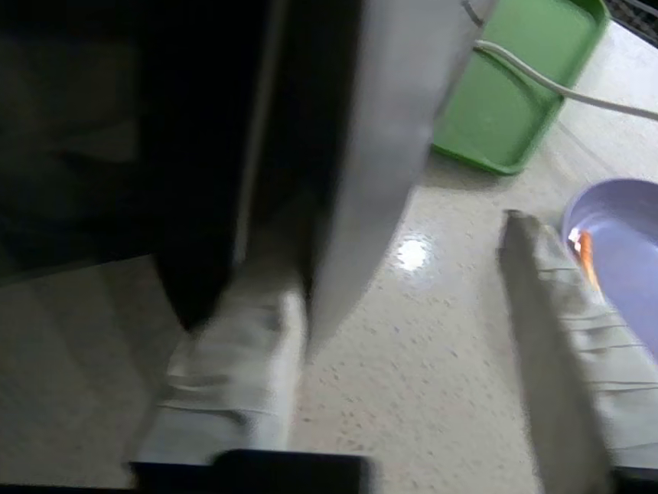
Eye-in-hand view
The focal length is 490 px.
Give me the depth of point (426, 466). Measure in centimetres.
24.5 centimetres.
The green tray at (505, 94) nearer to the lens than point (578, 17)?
Yes.
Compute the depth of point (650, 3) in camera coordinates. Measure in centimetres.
80.3 centimetres.
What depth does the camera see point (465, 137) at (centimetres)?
36.7 centimetres.
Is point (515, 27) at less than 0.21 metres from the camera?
No.
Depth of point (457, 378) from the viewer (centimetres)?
27.1 centimetres.
